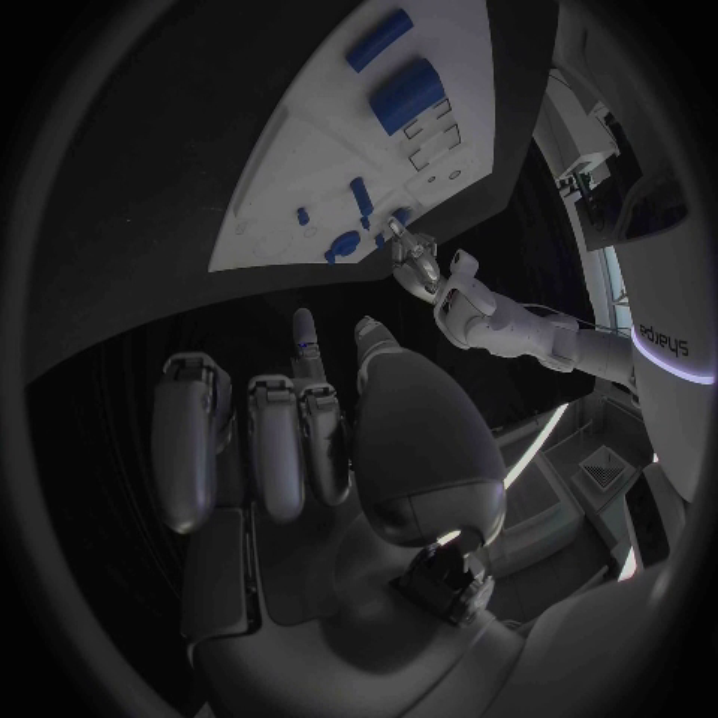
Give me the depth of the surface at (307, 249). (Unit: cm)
34 cm.

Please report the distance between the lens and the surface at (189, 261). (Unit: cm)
20 cm.

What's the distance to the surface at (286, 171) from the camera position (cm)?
15 cm.

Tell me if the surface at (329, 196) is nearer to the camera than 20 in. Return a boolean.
True

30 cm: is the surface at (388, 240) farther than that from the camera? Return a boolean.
True

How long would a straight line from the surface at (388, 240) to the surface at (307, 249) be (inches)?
9 in.

